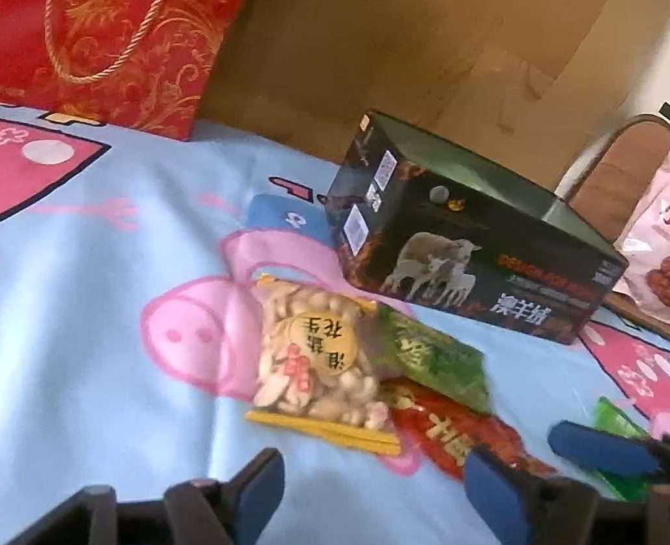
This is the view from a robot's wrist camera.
Operator: From where this photo was taken, how far away is pixel column 343, row 117?
Robot: 494mm.
Operator: How far back from the lens is pixel column 229, row 121?
Robot: 472mm.
Operator: Q: distance between pixel column 150, row 288 and pixel column 626, row 312?
Robot: 487mm.
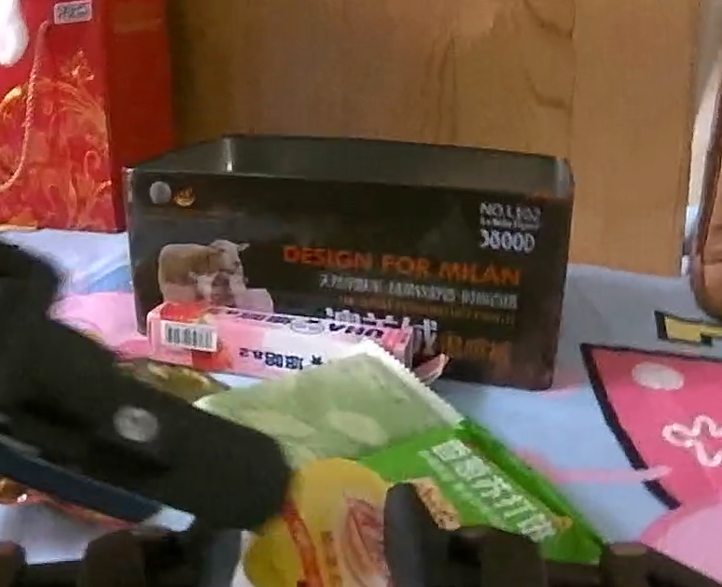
Operator: From where this photo was taken, how far away is pixel column 587, row 189?
Robot: 495mm.
Operator: How far back from the lens is pixel column 149, row 440?
Robot: 99mm.
Operator: Q: distance between pixel column 149, row 440 and pixel column 402, row 100?
Robot: 452mm.
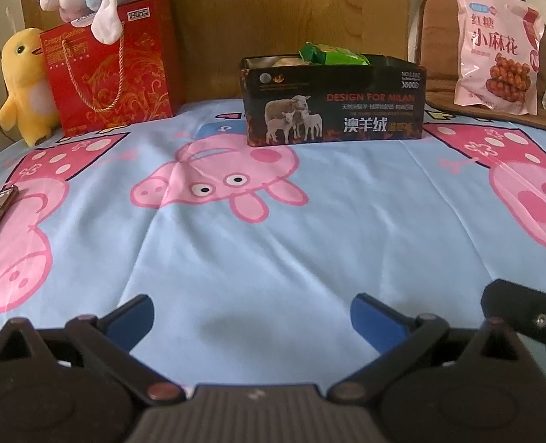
Operator: From where this photo was taken, how far away is pixel column 329, row 157?
Robot: 293mm.
Operator: How far back from the lens is pixel column 465, row 271?
Robot: 173mm.
Operator: Q: distance between pixel column 277, row 225 and pixel column 465, row 271?
Robot: 132mm.
